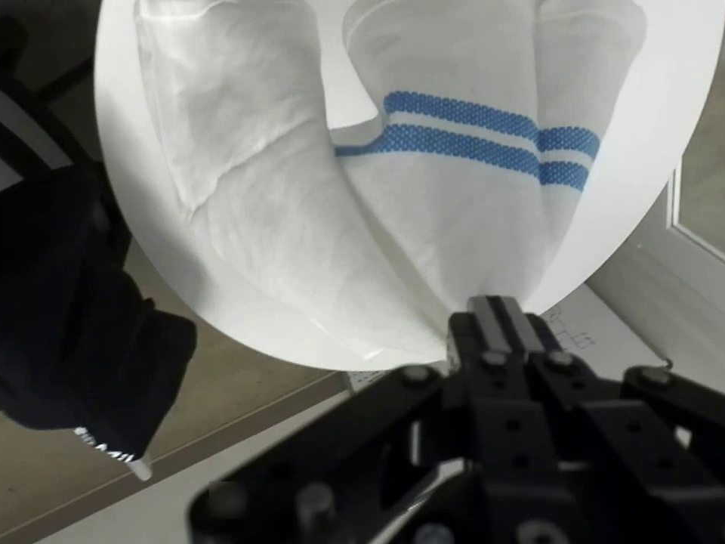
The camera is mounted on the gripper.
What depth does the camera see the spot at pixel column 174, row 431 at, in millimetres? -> From where the picture was taken, the spot at pixel column 174, row 431 is about 1864 mm away.
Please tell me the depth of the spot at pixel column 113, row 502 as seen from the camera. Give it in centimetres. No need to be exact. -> Along the camera's viewing axis, the spot at pixel column 113, row 502 is 193 cm out.
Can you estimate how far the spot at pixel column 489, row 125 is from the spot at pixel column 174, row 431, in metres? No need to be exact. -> The spot at pixel column 174, row 431 and the spot at pixel column 489, row 125 are 1.89 m apart.
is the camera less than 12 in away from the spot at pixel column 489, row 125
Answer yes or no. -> Yes.
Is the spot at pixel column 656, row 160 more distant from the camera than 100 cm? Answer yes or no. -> No.
